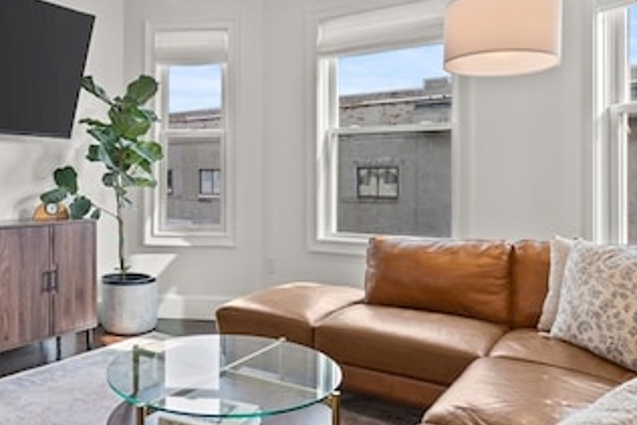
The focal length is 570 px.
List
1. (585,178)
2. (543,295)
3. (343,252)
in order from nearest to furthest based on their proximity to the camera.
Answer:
(543,295)
(585,178)
(343,252)

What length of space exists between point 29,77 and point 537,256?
10.1 ft

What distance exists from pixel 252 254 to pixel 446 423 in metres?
2.89

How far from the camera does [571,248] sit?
271 centimetres

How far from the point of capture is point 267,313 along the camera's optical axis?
2885mm

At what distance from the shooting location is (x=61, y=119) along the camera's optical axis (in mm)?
3665

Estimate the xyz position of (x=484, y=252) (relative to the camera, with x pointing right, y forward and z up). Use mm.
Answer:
(787, 3024, -191)

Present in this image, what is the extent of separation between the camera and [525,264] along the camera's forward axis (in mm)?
2946

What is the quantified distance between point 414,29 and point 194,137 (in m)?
1.84

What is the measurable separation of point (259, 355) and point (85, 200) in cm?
216

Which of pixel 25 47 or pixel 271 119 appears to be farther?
pixel 271 119

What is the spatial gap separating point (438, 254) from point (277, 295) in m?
0.86

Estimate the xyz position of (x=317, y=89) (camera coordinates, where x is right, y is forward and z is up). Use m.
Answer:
(-0.03, 4.27, 0.91)

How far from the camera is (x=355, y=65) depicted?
427 cm

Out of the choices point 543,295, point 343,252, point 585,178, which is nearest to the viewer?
point 543,295

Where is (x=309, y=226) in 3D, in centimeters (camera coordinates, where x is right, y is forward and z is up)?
(-9, 433, -10)

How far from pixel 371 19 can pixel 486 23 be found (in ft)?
6.20

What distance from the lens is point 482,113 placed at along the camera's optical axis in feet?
12.3

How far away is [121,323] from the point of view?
13.0 feet

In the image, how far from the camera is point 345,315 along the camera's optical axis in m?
2.85

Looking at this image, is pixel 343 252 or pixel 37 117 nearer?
pixel 37 117

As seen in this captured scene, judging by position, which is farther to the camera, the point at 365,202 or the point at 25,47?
the point at 365,202

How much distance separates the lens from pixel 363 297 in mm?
3273
